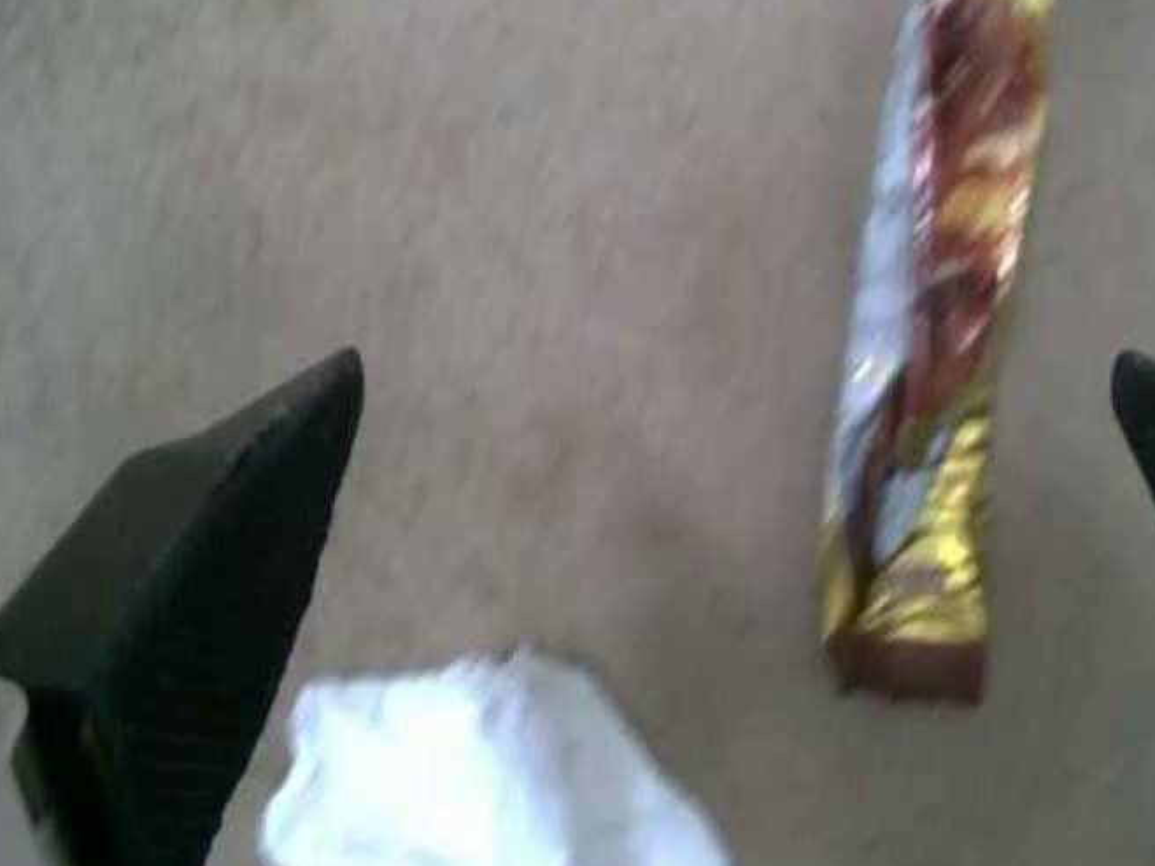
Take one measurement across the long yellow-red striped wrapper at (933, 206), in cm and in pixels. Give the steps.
Real size ~ 3.7 cm
Opposite edges: (872, 197), (1026, 220)
Size in the image = sqrt((1026 - 872)**2 + (220 - 197)**2) = 156 px
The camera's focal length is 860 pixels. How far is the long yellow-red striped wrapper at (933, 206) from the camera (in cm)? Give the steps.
Depth = focal length * real size / size in the image = 860 * 3.7 / 156 = 20.4 cm
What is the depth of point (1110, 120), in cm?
21.9
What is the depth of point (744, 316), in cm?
21.3
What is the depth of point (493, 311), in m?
0.214
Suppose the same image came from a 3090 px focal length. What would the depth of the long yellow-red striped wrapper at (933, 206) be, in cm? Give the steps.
Depth = focal length * real size / size in the image = 3090 * 3.7 / 156 = 73.3 cm
